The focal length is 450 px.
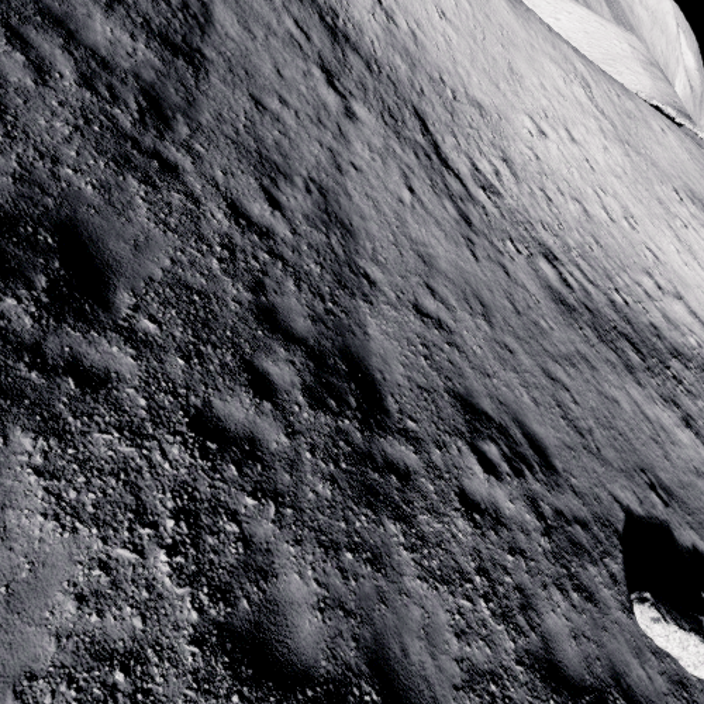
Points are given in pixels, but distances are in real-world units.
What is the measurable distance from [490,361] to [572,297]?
7.52m

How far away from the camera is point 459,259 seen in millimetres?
12471

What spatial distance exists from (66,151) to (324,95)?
8.84m

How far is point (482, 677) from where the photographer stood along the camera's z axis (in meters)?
5.07

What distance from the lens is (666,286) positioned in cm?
2197

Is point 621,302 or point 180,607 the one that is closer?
point 180,607

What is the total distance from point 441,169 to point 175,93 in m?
9.66

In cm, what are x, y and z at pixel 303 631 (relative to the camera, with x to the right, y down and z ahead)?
(-47, 270, 416)

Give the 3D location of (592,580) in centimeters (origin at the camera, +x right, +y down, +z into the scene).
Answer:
(386, 372, 732)

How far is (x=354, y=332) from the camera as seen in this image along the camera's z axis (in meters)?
7.72

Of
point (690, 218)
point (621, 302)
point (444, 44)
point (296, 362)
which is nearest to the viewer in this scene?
point (296, 362)

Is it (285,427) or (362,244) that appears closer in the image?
(285,427)

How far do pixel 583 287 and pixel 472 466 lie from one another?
12.3 metres

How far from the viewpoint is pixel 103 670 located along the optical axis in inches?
122

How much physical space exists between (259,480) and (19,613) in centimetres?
234

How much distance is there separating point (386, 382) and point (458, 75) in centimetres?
1993

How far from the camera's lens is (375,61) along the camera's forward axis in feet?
55.5

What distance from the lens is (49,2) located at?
23.5 feet

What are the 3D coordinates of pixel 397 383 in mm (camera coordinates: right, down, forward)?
(746, 552, 7580)

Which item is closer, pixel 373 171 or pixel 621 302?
pixel 373 171

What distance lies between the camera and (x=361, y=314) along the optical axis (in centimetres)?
819

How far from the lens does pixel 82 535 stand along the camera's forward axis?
3.52m

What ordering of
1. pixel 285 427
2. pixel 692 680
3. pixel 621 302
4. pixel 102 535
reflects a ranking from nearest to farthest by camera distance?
pixel 102 535 → pixel 285 427 → pixel 692 680 → pixel 621 302
